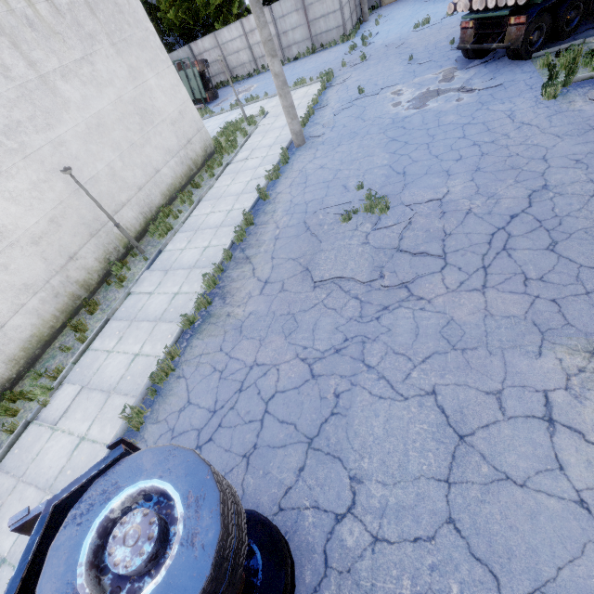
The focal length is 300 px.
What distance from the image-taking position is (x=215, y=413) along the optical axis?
5.60 metres

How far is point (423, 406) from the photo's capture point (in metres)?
4.49

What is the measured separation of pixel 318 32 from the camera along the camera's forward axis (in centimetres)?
2411

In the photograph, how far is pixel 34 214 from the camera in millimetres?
8680

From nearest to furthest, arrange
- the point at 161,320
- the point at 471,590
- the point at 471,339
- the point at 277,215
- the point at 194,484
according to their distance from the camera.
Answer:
the point at 194,484 < the point at 471,590 < the point at 471,339 < the point at 161,320 < the point at 277,215

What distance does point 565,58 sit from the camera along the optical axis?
967 cm

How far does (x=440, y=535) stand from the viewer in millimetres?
3521

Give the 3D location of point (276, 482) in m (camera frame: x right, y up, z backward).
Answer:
(-0.32, -2.80, -4.48)

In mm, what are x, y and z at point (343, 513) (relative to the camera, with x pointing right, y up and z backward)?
(625, -2890, -3961)

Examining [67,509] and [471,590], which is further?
[471,590]

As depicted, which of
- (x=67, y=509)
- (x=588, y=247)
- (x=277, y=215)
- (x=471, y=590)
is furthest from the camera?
(x=277, y=215)

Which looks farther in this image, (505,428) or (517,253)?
(517,253)

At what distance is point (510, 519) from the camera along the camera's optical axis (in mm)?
3416

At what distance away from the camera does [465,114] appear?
9750 mm

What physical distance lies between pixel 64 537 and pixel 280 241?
7.32 meters

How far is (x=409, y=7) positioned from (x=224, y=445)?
109 feet

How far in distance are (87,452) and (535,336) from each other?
332 inches

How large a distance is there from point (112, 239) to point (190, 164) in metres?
5.76

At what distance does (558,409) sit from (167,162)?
48.8ft

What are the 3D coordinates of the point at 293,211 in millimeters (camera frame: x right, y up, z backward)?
(-103, 2717, -9398)

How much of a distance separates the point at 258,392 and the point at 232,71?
32526 mm

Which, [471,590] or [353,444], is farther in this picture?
[353,444]

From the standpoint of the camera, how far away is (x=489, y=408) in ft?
13.7
